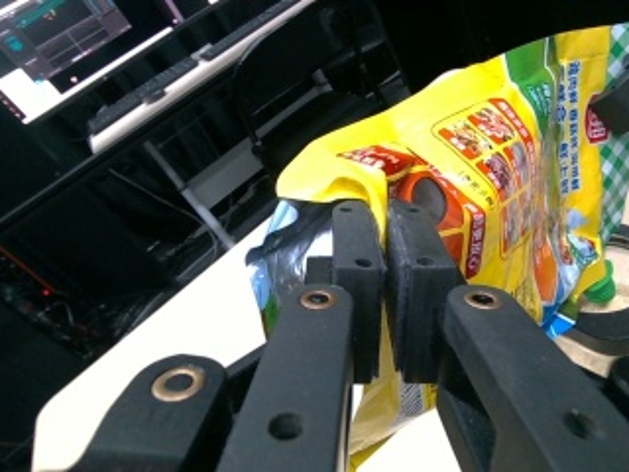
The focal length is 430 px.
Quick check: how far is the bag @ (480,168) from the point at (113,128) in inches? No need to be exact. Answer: Approximately 56 inches.
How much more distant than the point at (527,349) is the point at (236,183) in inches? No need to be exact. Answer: Approximately 70 inches.
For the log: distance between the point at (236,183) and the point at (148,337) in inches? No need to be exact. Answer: Approximately 52 inches.
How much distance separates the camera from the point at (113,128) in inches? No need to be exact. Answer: Approximately 53 inches.
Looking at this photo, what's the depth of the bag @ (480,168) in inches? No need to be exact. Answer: Approximately 5 inches.
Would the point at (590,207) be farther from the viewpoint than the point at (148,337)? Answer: Nope.
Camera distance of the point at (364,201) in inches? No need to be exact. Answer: Approximately 5 inches.
